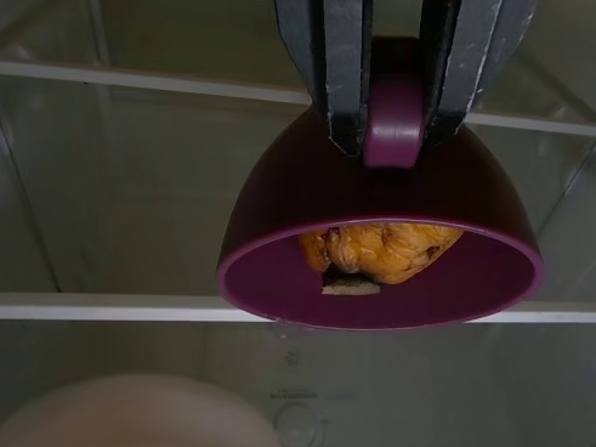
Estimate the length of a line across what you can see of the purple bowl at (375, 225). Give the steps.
Real size ≈ 8.5 cm
Edges: (235, 208), (536, 246)
Size in the image = √((536 - 235)² + (246 - 208)²) = 303 px
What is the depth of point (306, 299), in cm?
19.9
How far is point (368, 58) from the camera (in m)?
0.07
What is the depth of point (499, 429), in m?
0.49
